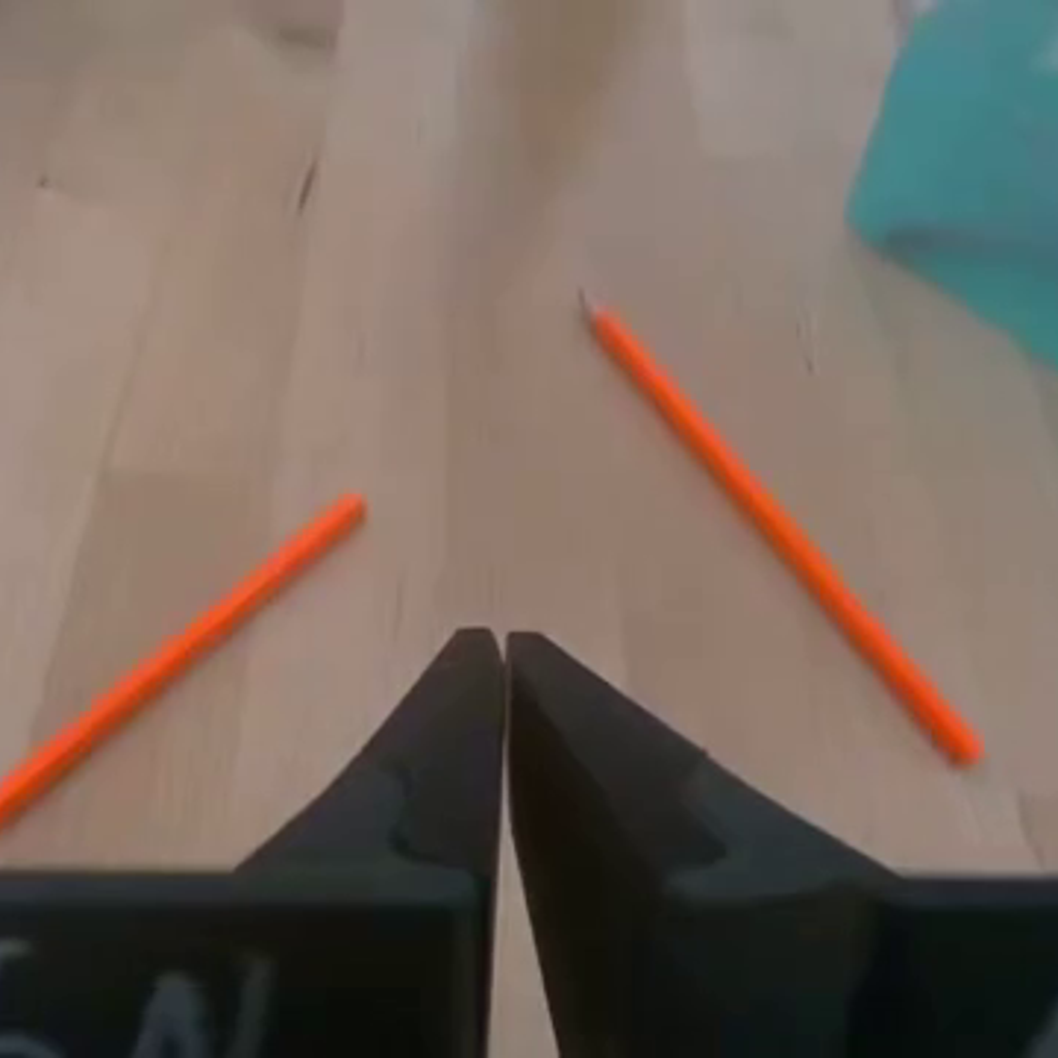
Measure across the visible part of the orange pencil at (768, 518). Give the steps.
Real size ≈ 17.5 cm
Edge pixels: (580, 296), (973, 760)
Size in the image = sqrt((973 - 580)^2 + (760 - 296)^2) = 608 px
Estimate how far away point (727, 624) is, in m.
0.249
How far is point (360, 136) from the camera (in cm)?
35.0
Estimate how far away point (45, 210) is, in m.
0.319
